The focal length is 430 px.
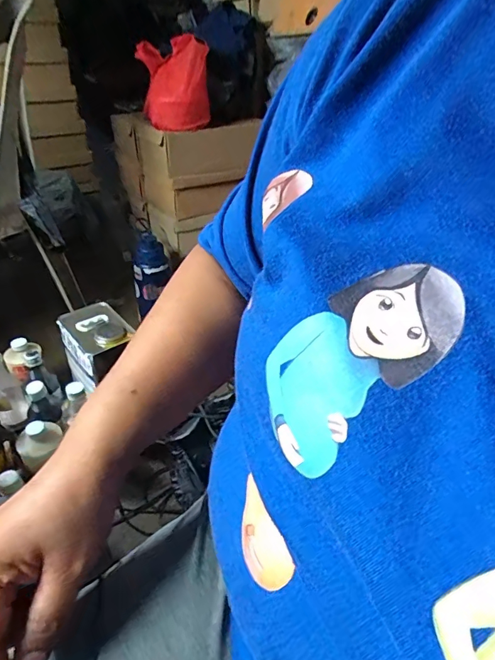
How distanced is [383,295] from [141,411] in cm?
18.8

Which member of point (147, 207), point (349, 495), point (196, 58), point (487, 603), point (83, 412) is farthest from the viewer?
point (147, 207)

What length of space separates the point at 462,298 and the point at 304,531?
10.0 centimetres

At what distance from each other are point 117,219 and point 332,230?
4.809ft

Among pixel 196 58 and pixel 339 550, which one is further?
pixel 196 58

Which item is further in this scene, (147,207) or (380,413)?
(147,207)

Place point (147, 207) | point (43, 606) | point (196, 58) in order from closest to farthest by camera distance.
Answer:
point (43, 606), point (196, 58), point (147, 207)

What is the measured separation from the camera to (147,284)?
3.556 feet

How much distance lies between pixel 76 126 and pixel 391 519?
205.4cm

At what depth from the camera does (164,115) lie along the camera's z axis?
0.961 m

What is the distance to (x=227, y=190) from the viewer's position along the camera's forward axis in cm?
118.5

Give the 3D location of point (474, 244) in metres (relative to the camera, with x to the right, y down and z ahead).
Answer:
(0.080, -0.030, 0.151)

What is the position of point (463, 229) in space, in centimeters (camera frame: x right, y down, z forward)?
(7.8, -3.6, 15.4)

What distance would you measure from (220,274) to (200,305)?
3.2 cm

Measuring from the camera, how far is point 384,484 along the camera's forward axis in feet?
0.439

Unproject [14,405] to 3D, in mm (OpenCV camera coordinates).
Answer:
(-482, 155, 886)

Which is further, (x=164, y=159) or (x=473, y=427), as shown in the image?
(x=164, y=159)

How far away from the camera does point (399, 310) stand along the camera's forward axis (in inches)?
6.06

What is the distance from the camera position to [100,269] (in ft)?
5.025

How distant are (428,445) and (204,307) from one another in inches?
8.65

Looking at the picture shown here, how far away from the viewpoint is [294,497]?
0.161 metres

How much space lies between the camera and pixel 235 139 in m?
1.145

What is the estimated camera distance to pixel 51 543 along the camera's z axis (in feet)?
0.771
